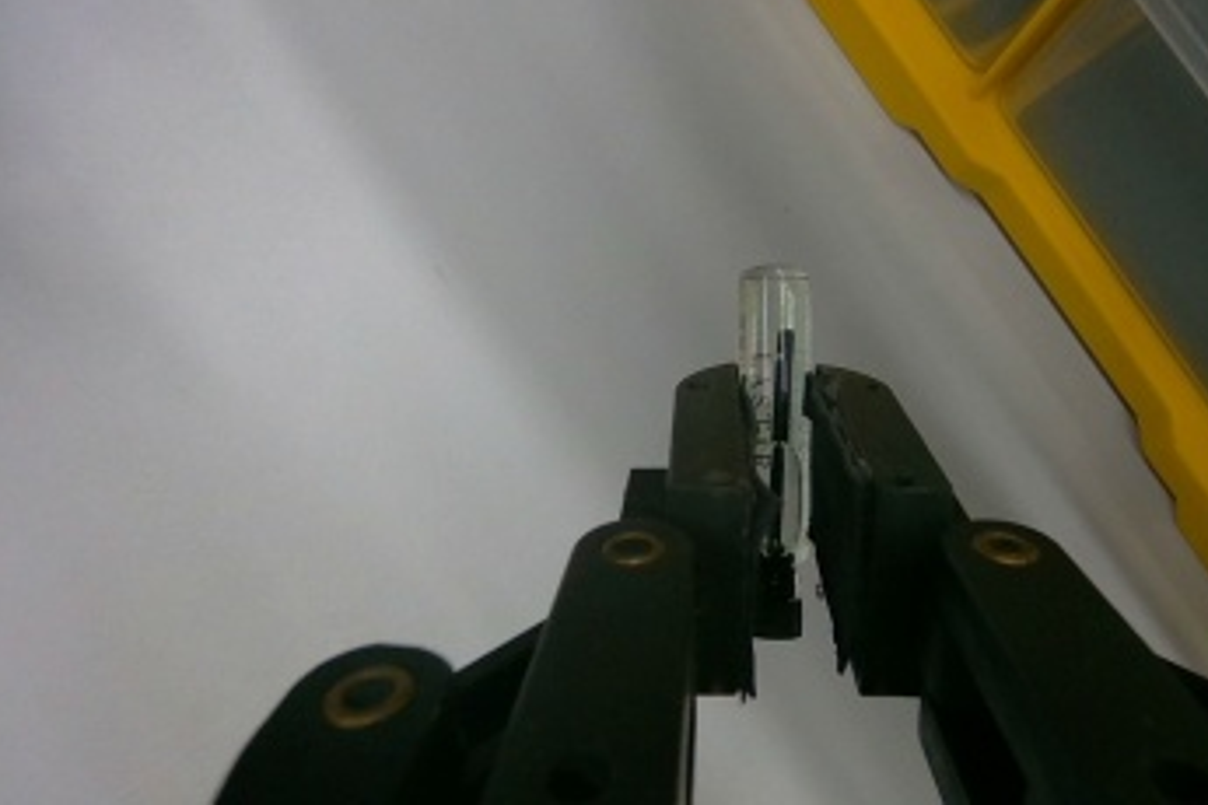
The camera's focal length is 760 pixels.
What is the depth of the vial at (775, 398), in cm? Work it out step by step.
Real size ≈ 3.3 cm
Edges: (775, 267), (775, 551)
Size in pixels = 551 − 267 = 284 px
Depth = focal length × real size ÷ size in pixels = 760 × 3.3 ÷ 284 = 8.8 cm
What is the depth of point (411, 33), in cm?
21.9
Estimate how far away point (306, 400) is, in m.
0.20
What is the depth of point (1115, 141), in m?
0.17
